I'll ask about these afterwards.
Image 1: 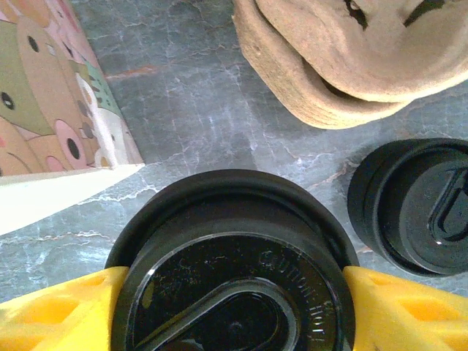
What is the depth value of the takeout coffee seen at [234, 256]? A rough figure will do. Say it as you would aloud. Eight centimetres
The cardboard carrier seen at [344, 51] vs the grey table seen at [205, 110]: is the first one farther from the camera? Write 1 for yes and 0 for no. 0
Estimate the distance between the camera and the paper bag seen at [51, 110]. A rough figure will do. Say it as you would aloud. Eleven centimetres
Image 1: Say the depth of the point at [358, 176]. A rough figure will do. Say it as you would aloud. Twenty centimetres
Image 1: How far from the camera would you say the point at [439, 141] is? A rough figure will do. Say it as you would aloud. Seventeen centimetres
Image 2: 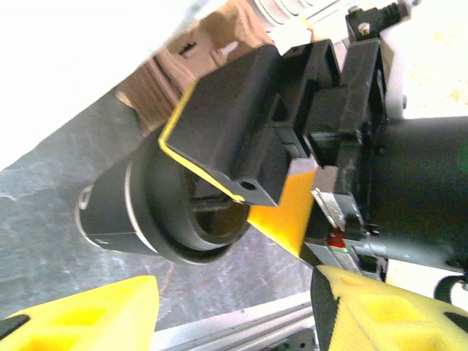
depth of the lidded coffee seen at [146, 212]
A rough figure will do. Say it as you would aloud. Thirteen centimetres
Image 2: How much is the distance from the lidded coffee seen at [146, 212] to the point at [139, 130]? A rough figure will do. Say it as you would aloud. Seventeen centimetres
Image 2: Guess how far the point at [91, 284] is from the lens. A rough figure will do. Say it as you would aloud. Twenty-two centimetres
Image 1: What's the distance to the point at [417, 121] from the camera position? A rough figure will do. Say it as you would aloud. Twenty-one centimetres
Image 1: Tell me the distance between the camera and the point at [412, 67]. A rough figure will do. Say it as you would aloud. Eleven centimetres
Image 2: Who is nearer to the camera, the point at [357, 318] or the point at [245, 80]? The point at [357, 318]
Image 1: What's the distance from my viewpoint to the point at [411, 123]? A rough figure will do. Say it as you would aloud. Twenty-one centimetres
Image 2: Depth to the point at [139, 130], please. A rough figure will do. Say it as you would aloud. Twenty-nine centimetres
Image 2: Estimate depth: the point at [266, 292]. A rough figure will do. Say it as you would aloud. Thirty-nine centimetres
